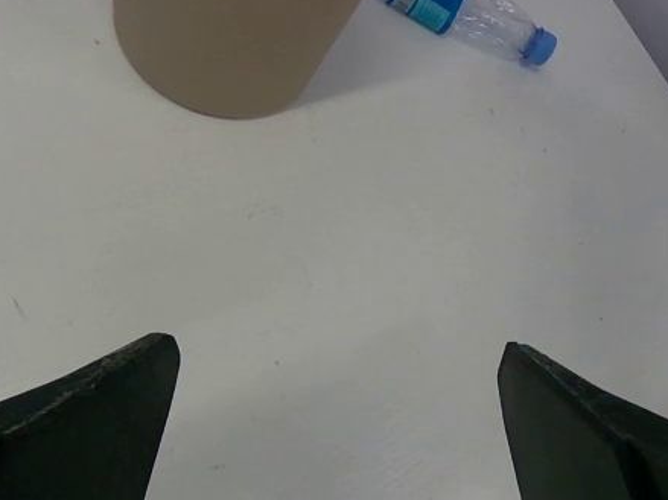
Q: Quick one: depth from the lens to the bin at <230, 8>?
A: The camera sees the bin at <230, 8> at a depth of 35.5 cm.
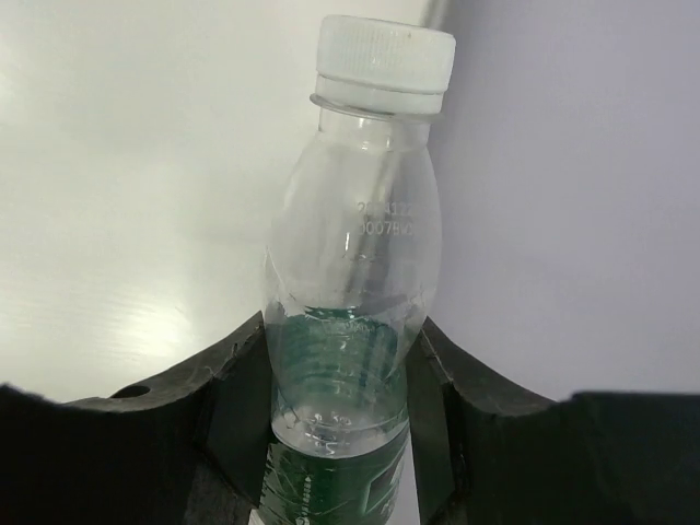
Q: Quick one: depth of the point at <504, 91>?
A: The camera sees the point at <504, 91> at a depth of 28.2 cm.
